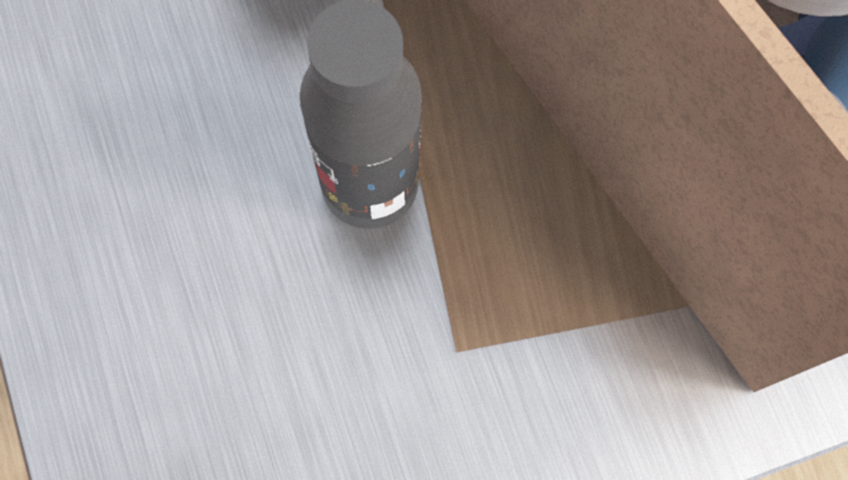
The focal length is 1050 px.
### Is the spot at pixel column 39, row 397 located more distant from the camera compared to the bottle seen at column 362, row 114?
Yep.

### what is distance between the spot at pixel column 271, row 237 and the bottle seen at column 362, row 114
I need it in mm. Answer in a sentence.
The distance is about 120 mm.

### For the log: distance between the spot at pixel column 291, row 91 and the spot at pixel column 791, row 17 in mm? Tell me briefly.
Close to 228 mm.

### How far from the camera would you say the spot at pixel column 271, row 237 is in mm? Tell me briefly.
450 mm or so.

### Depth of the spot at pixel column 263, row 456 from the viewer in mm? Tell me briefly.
Roughly 425 mm from the viewpoint.

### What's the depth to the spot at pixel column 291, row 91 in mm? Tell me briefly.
About 469 mm from the camera.

